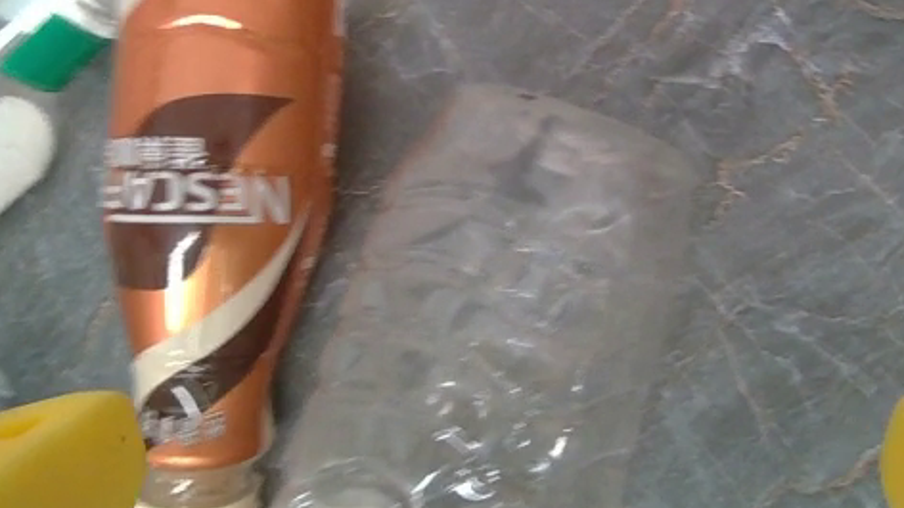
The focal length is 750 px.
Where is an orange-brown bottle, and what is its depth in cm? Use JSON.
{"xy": [205, 229], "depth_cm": 17.8}
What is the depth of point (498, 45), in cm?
21.8
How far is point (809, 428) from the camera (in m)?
0.167
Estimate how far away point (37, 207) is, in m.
0.270
